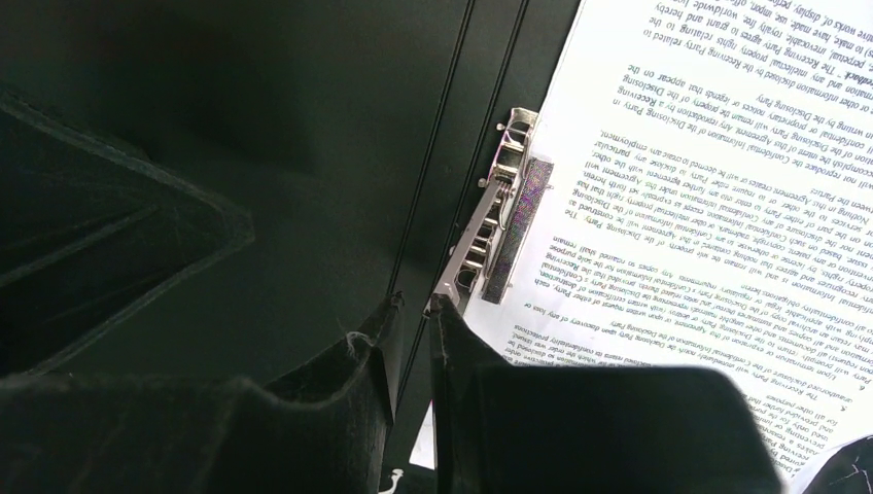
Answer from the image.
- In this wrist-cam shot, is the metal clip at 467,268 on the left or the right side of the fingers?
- Hmm, right.
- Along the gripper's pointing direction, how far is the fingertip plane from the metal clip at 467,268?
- Roughly 4.5 centimeters ahead of the tips.
